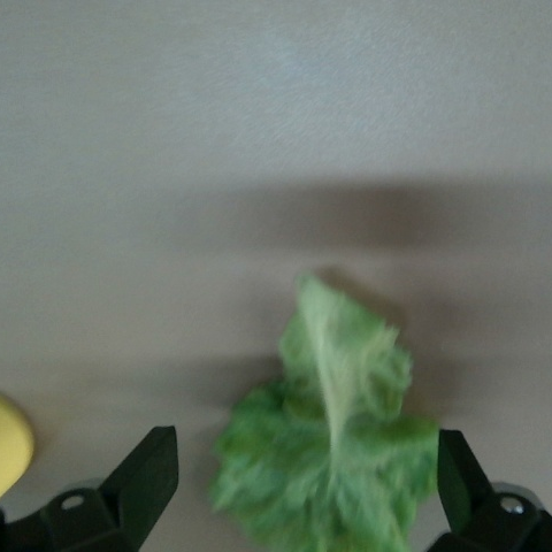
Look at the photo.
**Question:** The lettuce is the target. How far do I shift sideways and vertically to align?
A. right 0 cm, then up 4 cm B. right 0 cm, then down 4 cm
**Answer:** B

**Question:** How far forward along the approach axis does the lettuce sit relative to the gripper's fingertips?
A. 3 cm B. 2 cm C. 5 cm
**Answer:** C

